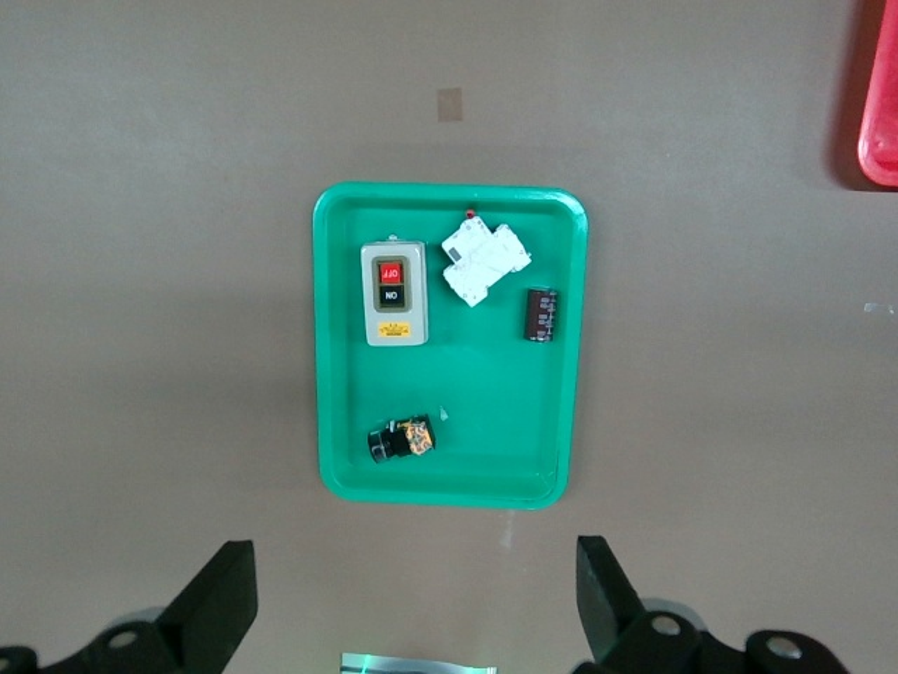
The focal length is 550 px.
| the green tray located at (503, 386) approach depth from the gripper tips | 417 millimeters |
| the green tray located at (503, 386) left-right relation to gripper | right |
